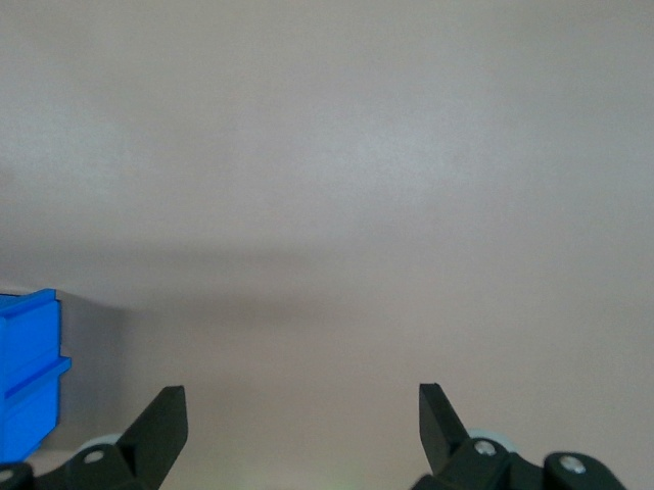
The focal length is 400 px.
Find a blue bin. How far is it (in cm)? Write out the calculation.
Pixel: (33, 364)
Opposite edges: (35, 293), (35, 449)
Size in the image = 449 - 293 = 156 px
Physical size ≈ 24.1 cm
Distance = focal length * physical size / size in the image = 400 * 24.1 / 156 = 61.8 cm
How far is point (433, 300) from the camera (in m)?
0.652
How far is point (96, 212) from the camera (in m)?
0.630
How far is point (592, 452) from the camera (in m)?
0.691
